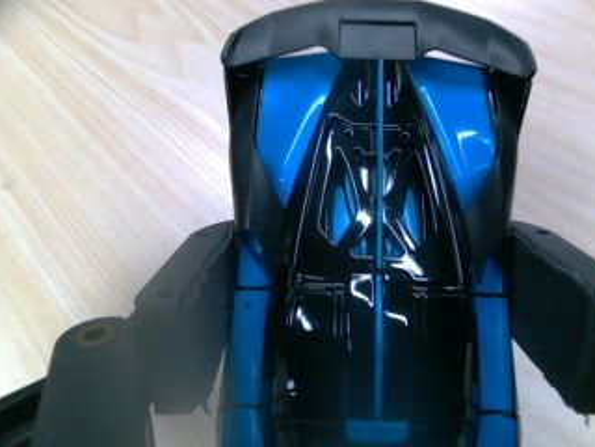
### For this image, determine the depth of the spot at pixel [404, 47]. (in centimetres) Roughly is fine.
~8 cm

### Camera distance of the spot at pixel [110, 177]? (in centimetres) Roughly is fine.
~17 cm

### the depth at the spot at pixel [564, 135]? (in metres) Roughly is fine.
~0.15 m

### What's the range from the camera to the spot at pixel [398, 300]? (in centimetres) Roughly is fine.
~7 cm

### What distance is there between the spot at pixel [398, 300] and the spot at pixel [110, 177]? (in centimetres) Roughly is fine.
~14 cm

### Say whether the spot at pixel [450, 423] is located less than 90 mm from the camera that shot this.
Yes

